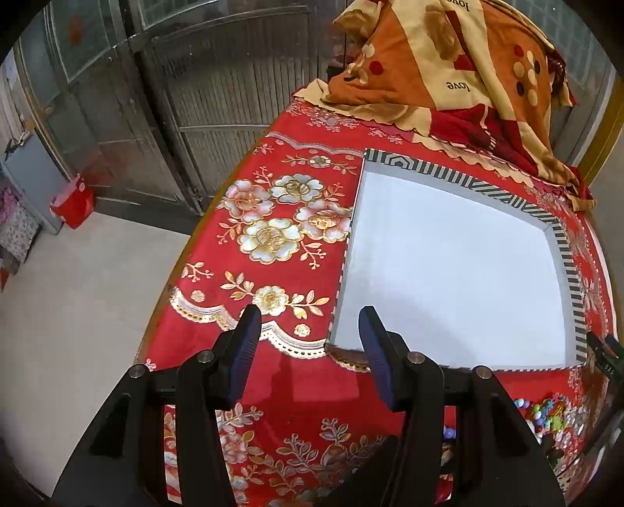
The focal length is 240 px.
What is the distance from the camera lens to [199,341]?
18.6 centimetres

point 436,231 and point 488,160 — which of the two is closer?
point 436,231

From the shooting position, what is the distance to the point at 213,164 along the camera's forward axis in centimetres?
100.1

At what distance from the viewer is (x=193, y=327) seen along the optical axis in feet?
0.625

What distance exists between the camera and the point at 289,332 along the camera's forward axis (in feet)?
0.638

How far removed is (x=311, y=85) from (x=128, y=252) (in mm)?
1463

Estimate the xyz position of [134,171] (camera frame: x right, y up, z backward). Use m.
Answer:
(-1.008, 0.484, -1.061)

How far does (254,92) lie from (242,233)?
66.7 cm

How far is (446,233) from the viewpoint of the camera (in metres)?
0.240

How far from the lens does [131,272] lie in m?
1.162

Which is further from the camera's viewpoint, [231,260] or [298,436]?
[231,260]

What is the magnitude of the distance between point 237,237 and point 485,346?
273 millimetres

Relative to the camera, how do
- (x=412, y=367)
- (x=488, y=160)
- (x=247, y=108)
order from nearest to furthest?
1. (x=412, y=367)
2. (x=488, y=160)
3. (x=247, y=108)

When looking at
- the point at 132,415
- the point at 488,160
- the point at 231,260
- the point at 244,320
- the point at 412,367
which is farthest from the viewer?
the point at 488,160

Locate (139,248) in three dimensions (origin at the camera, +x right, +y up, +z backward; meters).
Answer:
(-1.066, 0.043, -1.245)

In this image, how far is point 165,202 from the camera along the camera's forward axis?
4.187 ft

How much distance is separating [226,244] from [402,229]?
184 mm

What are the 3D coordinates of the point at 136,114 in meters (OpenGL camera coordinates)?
(-0.729, 0.593, -0.688)

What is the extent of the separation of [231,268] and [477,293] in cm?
25.0

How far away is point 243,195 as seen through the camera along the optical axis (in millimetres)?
263

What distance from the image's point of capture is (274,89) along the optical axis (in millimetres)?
632

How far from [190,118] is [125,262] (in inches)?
39.36

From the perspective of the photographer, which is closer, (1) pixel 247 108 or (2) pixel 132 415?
(2) pixel 132 415
